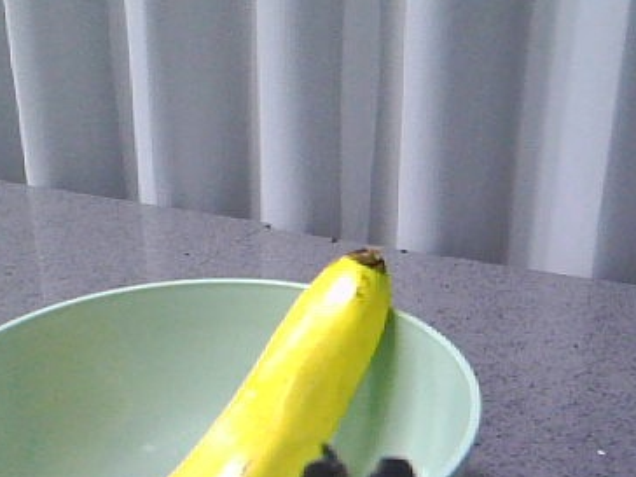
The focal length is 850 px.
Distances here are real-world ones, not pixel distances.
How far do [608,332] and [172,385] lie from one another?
31.3cm

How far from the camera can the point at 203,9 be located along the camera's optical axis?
0.742 metres

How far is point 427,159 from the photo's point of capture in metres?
0.691

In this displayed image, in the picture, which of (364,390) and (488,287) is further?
(488,287)

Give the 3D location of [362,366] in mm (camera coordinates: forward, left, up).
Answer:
(346, -18, -52)

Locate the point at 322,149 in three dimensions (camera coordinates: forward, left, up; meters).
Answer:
(0.737, -0.004, 0.076)

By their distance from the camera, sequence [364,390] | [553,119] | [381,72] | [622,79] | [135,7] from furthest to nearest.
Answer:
[135,7] → [381,72] → [553,119] → [622,79] → [364,390]

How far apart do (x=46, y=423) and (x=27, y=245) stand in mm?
386

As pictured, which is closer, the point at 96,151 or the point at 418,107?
the point at 418,107

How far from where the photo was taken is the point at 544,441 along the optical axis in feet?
1.431

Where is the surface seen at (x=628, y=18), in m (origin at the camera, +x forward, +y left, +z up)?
(0.593, -0.213, 0.151)

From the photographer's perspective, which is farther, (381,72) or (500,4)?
(381,72)

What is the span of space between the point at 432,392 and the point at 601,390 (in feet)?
0.649

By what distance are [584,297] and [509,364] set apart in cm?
13.1

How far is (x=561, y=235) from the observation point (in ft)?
2.197

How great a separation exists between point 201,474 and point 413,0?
1.447 ft

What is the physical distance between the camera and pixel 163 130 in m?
0.799

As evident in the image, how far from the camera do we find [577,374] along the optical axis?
1.656 ft

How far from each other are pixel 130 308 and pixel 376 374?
113 millimetres

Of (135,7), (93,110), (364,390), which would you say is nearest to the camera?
(364,390)

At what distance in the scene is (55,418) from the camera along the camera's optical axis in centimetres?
35.9

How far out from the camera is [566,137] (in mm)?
647

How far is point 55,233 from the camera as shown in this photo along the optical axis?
29.46 inches
